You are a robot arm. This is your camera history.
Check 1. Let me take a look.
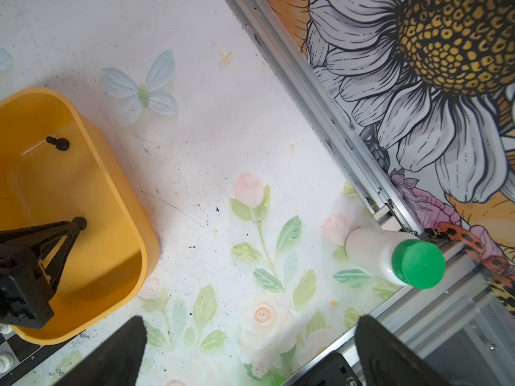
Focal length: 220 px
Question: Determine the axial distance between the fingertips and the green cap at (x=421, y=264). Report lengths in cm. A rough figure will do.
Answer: 9

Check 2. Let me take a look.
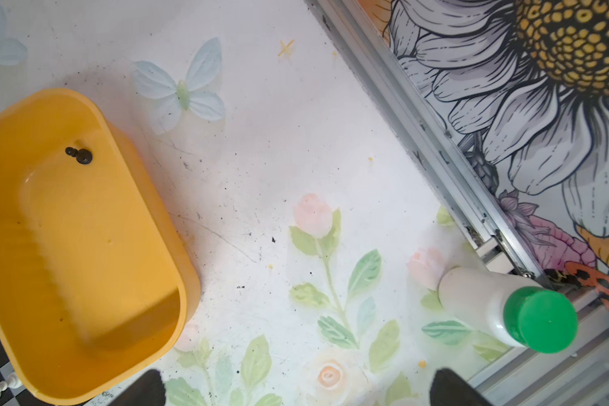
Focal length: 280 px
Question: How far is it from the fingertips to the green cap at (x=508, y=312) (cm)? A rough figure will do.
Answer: 18

